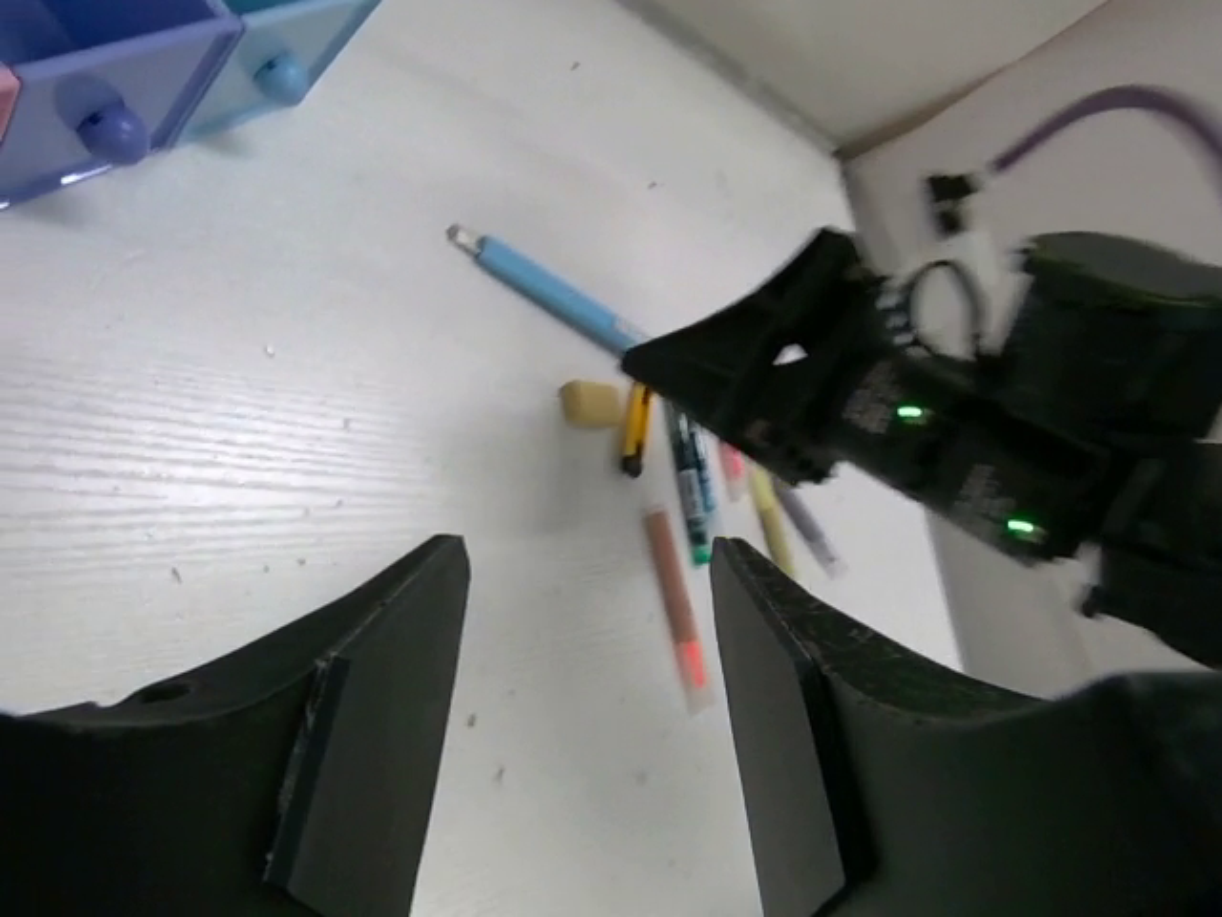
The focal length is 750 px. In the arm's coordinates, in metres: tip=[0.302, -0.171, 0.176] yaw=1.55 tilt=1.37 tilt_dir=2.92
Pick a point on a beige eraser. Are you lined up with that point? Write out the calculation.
Beige eraser: pixel (592, 405)
Going straight down, the gripper lands at: (259, 652)
Error right in the picture ≈ 0.148 m
Error up in the picture ≈ 0.147 m
Picture right, in the arm's axes = (cos(yaw), sin(yaw)) = (cos(1.55), sin(1.55)) = (0.021, 1.000)
Picture up, in the arm's axes = (-sin(yaw), cos(yaw)) = (-1.000, 0.021)
Move = error right × picture right + error up × picture up = 0.148 × (0.021, 1.000) + 0.147 × (-1.000, 0.021) = (-0.144, 0.151) m
Target = tip + move = (0.302, -0.171) + (-0.144, 0.151) = (0.158, -0.020) m
Length of the move = √((-0.144)² + 0.151²) = 0.209 m
Lined up (within 0.02 m)? 0.209 ≥ 0.02, so no
